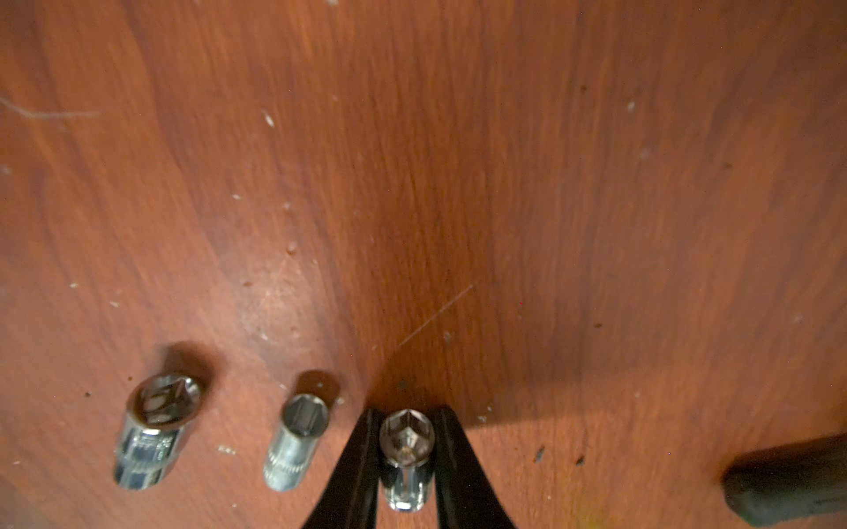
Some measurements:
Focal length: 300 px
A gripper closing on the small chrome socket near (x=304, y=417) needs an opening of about 0.011 m.
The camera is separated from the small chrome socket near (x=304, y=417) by 0.082 m.
